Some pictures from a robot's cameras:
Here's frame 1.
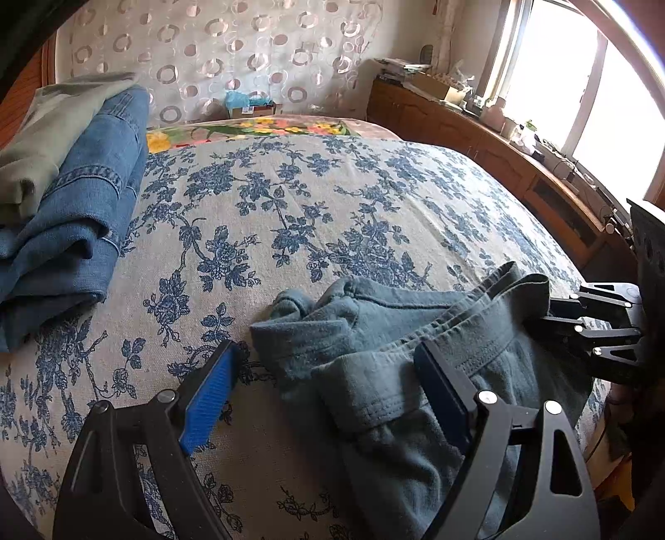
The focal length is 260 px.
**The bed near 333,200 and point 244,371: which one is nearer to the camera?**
Point 244,371

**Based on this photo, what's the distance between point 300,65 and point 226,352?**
1935 millimetres

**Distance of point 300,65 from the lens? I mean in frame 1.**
1307 millimetres

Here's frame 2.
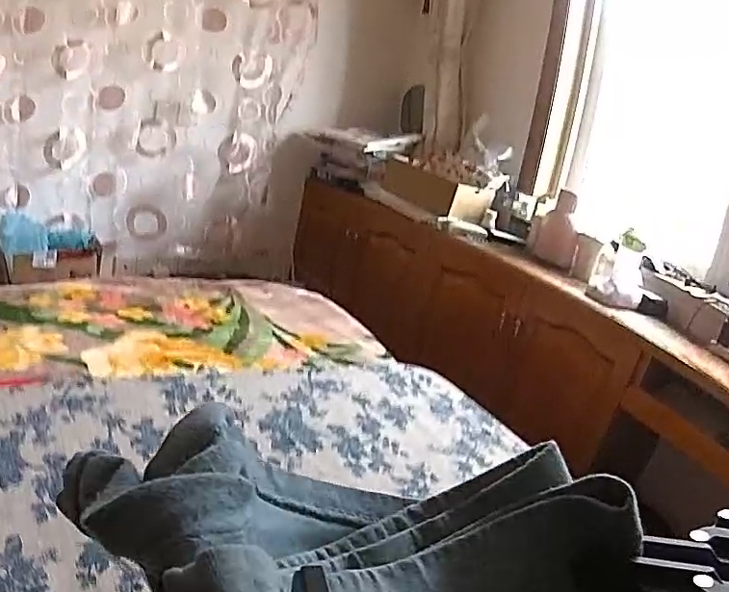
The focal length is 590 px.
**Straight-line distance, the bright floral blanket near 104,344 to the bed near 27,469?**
756 millimetres

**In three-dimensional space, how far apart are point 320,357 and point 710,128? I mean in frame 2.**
1446 millimetres

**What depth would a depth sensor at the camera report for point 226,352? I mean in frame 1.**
100 millimetres

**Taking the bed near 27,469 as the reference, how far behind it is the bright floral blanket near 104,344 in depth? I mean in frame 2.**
707 millimetres

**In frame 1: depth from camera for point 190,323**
120 millimetres

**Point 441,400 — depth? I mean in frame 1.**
77 millimetres

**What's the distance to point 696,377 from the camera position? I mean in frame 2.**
1184 millimetres

